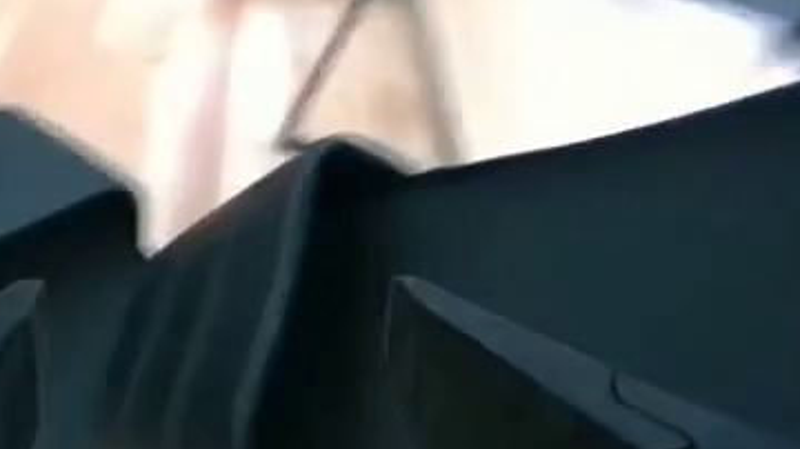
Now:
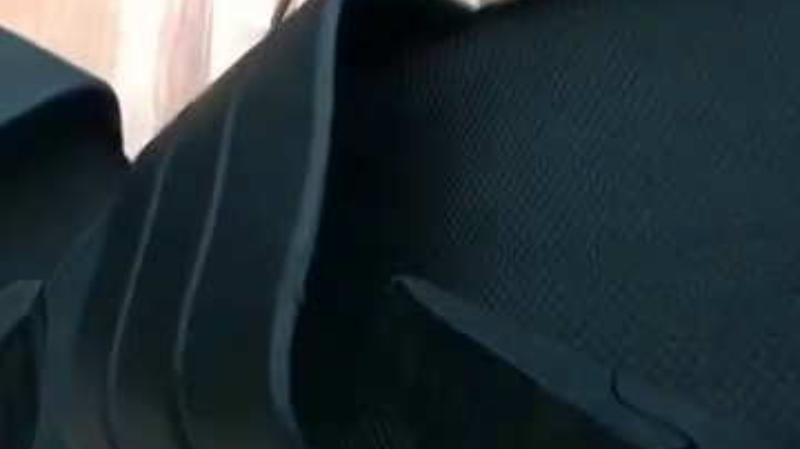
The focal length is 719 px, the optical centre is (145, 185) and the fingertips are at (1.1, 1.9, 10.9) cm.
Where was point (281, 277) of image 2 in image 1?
[250, 351]
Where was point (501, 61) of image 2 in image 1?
[438, 212]
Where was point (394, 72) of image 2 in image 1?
[357, 211]
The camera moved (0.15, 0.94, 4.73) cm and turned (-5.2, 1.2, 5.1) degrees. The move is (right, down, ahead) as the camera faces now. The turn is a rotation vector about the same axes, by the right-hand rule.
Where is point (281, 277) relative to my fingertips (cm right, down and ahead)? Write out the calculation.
In image 1: (250, 351)
Lens distortion: small
Corrected for the turn = (250, 351) rotated by (5.2, -1.2, -5.1) degrees = (244, 274)
Parallax in x = 244 − 281 = -37 px
Pixels from centre = 244 − 145 = 99 px
Depth = (focal length × move right − pixels from centre × move ahead) / parallax = (719 × 0.15 − 99 × 4.73) / (-37) = (107.85 − 468.27) / (-37) = -360.42 / (-37) = 9.7 cm
Right of the camera = (x − centre x) × depth / focal length = (281 − 145) × 9.7 / 719 = 1.8 cm
Down from the camera = (y − centre y) × depth / focal length = (277 − 185) × 9.7 / 719 = 1.2 cm
From the fingertips = (right, down, depth) − fingertips = (1.8, 1.2, 9.7) − (1.1, 1.9, 10.9) = (0.7, -0.7, -1.2) cm
Between the fingers? yes
